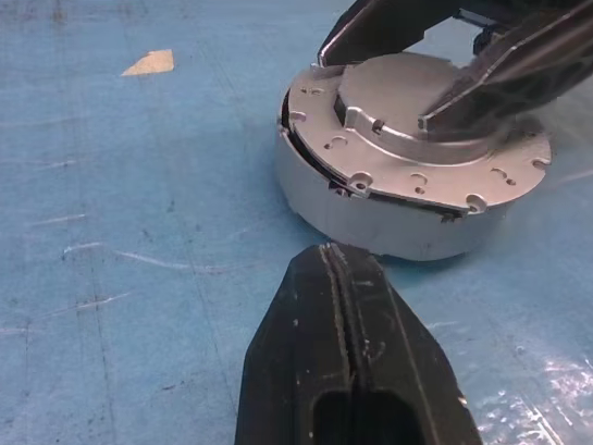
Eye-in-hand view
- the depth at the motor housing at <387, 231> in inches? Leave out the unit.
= 5.7
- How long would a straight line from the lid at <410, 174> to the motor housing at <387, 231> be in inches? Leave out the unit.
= 0.8
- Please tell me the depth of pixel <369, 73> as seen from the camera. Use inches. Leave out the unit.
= 6.4
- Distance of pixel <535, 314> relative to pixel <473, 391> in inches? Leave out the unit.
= 1.7
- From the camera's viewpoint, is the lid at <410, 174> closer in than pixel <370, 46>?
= Yep
